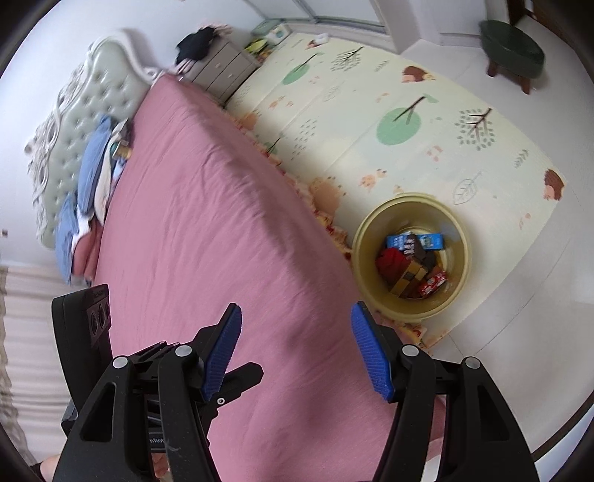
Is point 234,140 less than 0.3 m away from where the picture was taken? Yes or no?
No

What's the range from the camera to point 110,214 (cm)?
108.2 cm

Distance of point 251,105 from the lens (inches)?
46.2 in

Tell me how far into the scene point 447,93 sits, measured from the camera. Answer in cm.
60.5 cm

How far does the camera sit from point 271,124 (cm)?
105.7 cm

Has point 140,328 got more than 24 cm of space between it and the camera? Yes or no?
Yes

